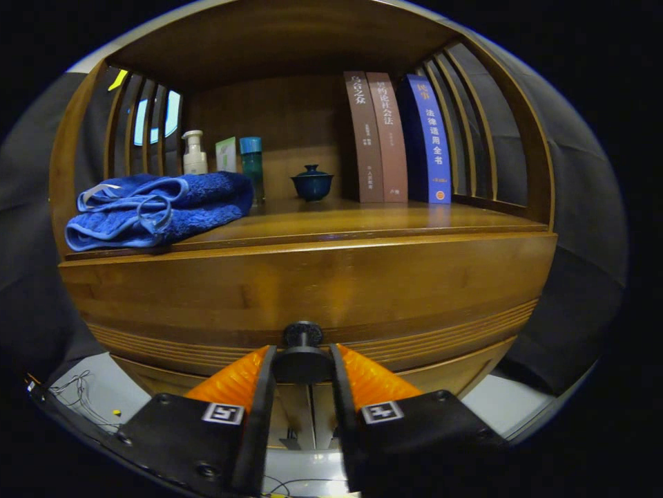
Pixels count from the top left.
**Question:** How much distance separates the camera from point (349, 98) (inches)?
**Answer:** 10.6 inches

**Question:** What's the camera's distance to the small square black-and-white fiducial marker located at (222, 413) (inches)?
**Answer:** 2.0 inches

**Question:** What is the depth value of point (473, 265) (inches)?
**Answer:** 5.6 inches

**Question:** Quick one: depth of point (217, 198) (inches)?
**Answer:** 7.7 inches

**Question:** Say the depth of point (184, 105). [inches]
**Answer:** 13.2 inches

